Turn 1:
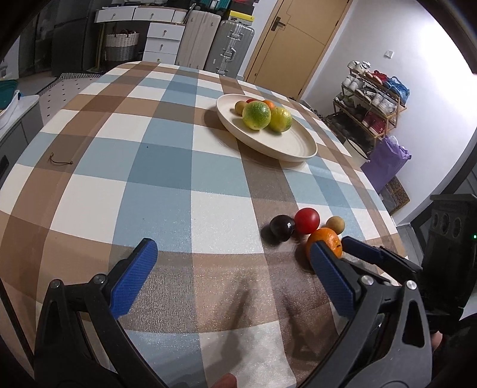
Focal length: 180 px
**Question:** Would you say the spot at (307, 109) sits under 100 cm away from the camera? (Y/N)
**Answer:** Y.

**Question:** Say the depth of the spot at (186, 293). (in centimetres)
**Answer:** Approx. 11.4 cm.

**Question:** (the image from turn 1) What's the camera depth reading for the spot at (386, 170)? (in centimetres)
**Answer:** Approx. 104.6 cm.

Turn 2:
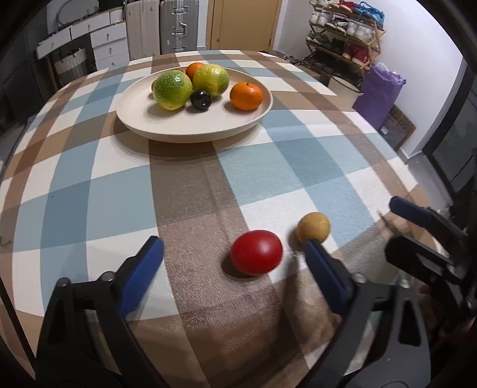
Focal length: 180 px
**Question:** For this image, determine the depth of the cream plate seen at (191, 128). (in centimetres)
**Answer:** Approx. 18.9 cm.

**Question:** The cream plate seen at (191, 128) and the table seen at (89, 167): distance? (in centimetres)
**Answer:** Approx. 12.0 cm.

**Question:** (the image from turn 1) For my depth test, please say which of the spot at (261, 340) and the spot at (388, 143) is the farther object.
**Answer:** The spot at (388, 143).

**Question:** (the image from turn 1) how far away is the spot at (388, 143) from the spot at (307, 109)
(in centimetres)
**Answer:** Approx. 99.2 cm.

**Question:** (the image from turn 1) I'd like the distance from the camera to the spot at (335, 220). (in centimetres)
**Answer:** Approx. 19.6 cm.

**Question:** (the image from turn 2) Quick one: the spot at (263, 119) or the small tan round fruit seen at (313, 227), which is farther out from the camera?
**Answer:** The spot at (263, 119).

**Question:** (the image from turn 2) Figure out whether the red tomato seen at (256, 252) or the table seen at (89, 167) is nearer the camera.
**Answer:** The red tomato.

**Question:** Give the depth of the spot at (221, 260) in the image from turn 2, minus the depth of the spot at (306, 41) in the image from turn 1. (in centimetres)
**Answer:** -158.9 cm.

